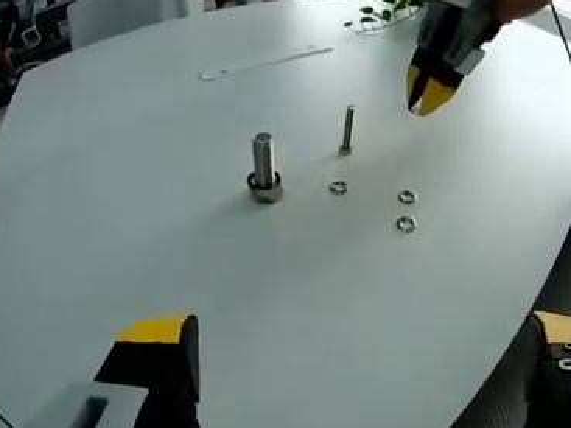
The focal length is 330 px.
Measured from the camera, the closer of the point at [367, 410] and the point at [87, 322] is the point at [367, 410].
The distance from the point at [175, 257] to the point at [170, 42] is 70.0 cm.
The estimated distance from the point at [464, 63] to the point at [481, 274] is 19.8 cm.
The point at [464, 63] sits 24.8 cm from the camera.
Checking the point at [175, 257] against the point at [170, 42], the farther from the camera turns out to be the point at [170, 42].
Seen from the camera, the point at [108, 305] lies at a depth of 24.5 cm.
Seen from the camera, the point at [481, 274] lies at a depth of 25.0 cm.
